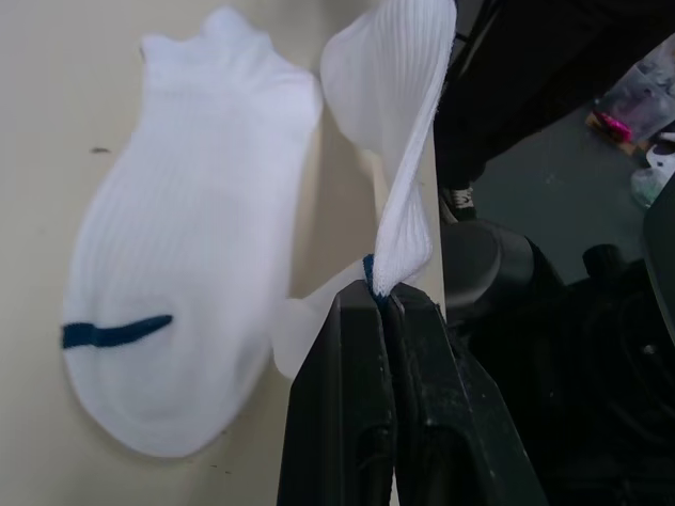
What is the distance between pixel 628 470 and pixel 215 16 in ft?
1.202

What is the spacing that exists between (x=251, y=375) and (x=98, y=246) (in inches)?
2.94

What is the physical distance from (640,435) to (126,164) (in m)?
0.305

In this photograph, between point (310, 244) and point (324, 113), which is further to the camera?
point (324, 113)

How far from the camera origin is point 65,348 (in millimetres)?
135

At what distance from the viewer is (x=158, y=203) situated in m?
0.172

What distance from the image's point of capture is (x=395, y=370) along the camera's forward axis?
68 mm

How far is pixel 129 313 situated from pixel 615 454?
275 mm

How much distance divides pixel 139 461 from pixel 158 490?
1.0 cm

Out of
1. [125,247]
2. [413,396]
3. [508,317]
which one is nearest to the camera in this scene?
[413,396]

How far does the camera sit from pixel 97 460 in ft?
0.400

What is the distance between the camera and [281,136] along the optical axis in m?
0.214

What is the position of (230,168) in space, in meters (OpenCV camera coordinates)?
(-0.049, -0.039, 0.193)

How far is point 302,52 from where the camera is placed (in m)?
0.261

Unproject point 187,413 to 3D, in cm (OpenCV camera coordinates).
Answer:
(-4.8, 5.2, 13.5)

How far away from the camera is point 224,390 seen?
142 millimetres

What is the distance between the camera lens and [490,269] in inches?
13.94

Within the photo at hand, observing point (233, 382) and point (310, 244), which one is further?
point (310, 244)

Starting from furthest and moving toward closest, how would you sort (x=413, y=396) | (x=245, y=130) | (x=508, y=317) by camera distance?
(x=508, y=317), (x=245, y=130), (x=413, y=396)

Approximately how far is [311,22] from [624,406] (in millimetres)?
310

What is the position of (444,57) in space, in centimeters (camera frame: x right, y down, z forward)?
(2.5, -4.5, 9.5)

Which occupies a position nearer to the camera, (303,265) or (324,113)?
(303,265)

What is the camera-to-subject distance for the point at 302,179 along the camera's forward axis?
0.204 metres
